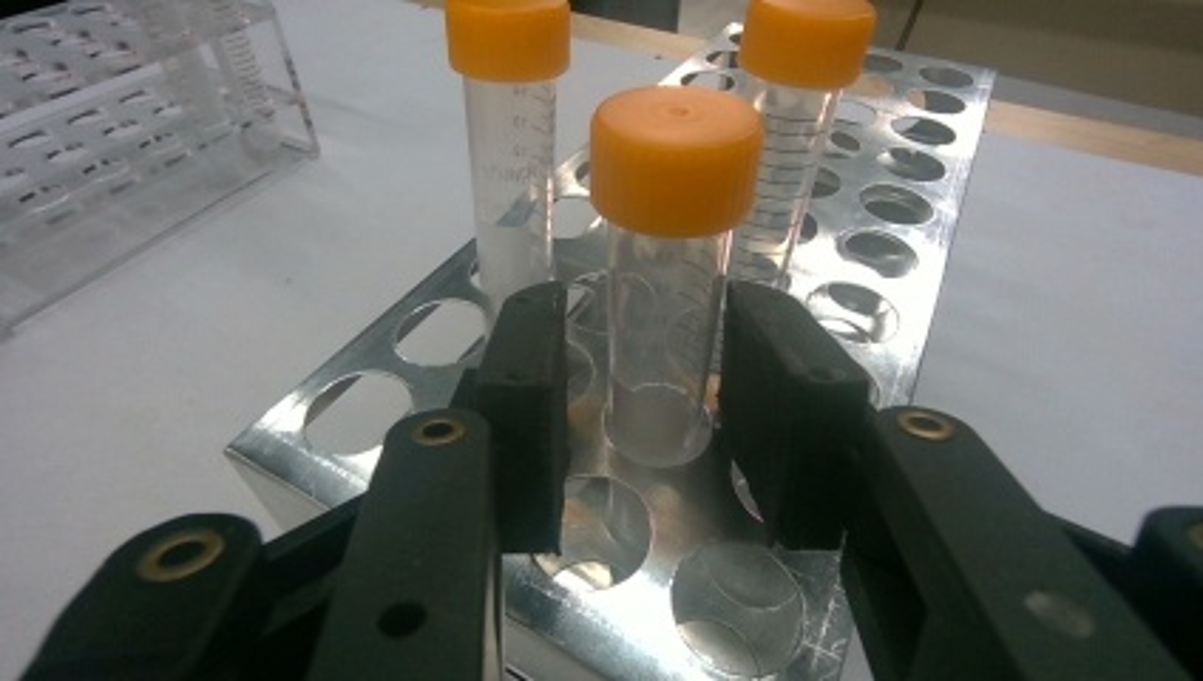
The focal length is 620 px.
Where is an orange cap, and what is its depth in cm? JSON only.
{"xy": [804, 43], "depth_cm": 9.8}
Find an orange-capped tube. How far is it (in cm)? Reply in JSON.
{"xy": [673, 134], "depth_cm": 6.8}
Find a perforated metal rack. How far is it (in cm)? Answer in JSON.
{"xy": [665, 600], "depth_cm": 8.8}
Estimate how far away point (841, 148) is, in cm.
17.8
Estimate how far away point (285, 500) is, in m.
0.107
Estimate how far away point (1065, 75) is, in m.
1.197
